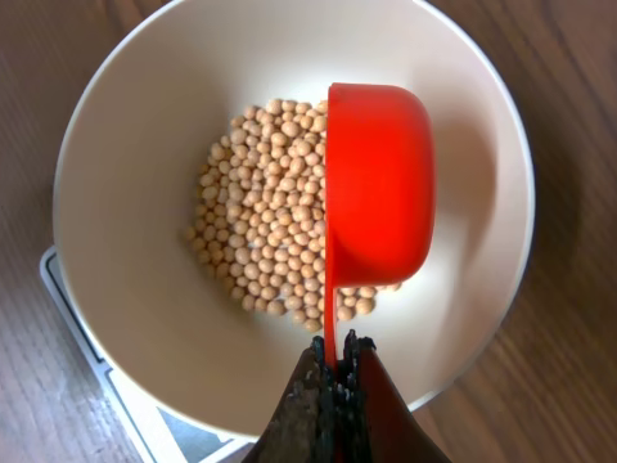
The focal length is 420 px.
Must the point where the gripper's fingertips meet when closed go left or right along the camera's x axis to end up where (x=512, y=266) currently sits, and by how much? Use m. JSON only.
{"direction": "right", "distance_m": 0.063}

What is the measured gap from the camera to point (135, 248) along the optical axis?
0.18 metres

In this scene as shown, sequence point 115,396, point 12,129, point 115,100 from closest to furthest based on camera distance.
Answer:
point 115,100 → point 115,396 → point 12,129

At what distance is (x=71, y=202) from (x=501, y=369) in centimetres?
22.3

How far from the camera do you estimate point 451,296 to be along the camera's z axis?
0.547 ft

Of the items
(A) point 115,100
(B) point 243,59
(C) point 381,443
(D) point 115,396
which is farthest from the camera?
(D) point 115,396

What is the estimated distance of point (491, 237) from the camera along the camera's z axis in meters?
0.15

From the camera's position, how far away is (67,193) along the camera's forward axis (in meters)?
0.15

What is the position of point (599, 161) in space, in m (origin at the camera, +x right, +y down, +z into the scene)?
(0.167, -0.040, 0.229)

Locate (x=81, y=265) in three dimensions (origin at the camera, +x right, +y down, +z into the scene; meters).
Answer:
(-0.082, 0.012, 0.154)

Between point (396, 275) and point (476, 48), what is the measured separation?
87mm

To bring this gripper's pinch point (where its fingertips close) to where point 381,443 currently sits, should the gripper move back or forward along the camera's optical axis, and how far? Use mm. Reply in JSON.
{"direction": "back", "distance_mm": 39}

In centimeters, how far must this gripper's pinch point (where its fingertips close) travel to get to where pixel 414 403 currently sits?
5.2

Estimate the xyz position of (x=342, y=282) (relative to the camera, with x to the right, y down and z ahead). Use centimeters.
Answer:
(0.9, 1.3, 11.1)

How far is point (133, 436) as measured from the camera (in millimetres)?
233

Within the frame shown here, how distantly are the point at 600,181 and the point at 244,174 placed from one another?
0.651 ft

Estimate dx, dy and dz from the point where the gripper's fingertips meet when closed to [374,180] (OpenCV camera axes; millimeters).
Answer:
(12, -47, 8)

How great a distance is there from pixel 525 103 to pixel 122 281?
232 mm

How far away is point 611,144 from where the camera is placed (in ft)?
0.75

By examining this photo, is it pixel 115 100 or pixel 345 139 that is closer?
pixel 345 139

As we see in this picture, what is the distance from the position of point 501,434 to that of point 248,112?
21.7cm

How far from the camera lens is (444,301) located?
0.554 ft

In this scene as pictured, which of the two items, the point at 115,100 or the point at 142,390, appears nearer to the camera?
the point at 142,390

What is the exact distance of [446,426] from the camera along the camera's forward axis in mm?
226

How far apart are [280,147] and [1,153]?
0.20 metres

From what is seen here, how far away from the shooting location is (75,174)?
15.7 cm

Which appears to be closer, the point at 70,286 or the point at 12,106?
the point at 70,286
